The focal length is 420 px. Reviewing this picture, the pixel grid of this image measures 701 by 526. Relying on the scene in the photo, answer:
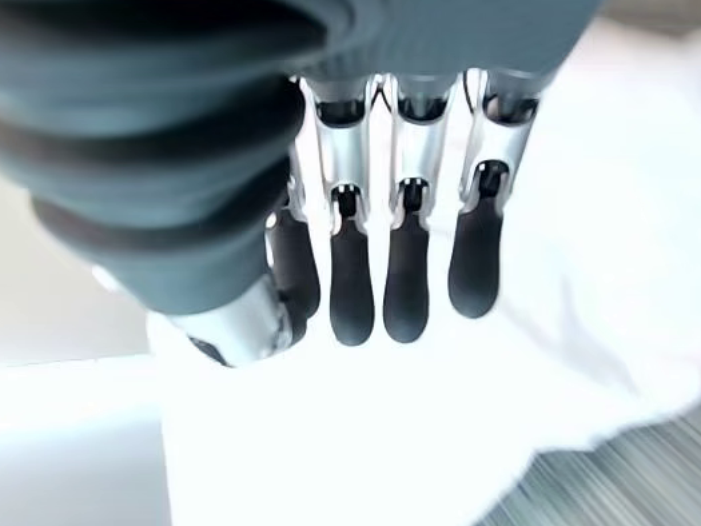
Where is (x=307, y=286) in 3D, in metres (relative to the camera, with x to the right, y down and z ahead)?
(-0.012, 0.007, 0.116)

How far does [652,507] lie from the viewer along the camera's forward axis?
0.652 meters

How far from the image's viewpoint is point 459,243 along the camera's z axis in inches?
4.85

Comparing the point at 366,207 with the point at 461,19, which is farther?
the point at 366,207

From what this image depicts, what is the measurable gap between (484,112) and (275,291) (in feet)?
0.235

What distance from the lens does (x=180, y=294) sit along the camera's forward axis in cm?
6.9

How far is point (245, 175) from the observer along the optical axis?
6.1 centimetres

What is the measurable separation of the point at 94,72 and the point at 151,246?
24mm

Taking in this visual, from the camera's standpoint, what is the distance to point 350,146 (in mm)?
119

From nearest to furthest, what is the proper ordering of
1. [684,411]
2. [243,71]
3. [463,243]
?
[243,71], [463,243], [684,411]

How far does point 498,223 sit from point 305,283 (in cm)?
5.9

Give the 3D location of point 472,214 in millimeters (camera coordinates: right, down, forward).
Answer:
(36, -14, 125)

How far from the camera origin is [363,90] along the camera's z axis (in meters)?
0.106

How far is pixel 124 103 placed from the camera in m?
0.048

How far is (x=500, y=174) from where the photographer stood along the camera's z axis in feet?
0.399

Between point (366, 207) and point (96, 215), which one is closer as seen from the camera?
point (96, 215)

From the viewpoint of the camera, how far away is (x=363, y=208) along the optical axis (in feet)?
0.416

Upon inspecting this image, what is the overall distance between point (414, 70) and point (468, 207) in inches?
2.31

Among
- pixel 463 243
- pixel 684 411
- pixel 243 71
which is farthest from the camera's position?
pixel 684 411

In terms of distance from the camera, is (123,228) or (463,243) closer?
(123,228)

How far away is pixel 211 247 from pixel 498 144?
8.5 cm

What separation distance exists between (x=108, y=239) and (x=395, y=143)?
0.086 metres

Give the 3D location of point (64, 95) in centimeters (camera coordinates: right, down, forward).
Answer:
(-3.1, -1.8, 4.6)
